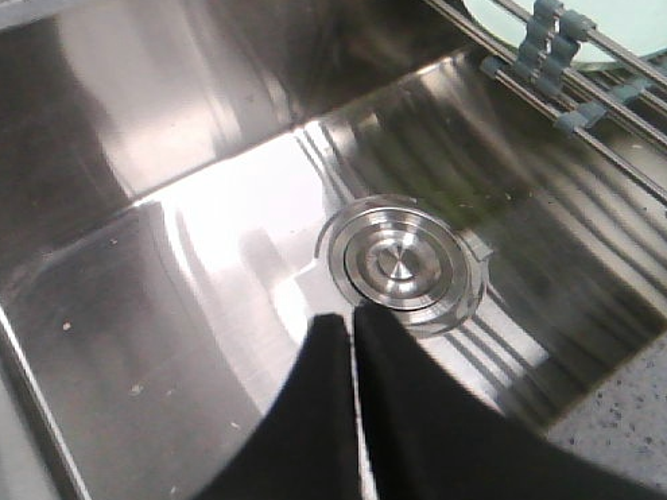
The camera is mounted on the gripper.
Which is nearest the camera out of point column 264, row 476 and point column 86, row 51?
point column 264, row 476
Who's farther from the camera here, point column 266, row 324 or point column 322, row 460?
point column 266, row 324
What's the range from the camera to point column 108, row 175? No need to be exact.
49 cm
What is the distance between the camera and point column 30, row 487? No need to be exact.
38 cm
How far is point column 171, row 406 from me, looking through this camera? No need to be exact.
44 cm
